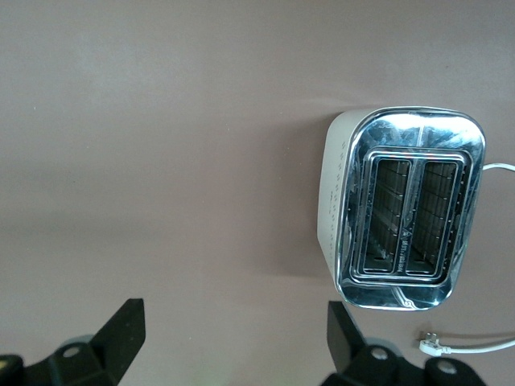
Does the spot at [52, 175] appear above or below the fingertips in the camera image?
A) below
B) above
B
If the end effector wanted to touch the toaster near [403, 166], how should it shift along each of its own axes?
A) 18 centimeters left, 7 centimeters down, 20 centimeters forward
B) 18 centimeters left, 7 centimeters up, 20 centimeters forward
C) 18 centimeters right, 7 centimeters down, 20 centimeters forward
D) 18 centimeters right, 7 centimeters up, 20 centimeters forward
D
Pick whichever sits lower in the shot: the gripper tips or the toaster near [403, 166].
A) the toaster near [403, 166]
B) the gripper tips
B
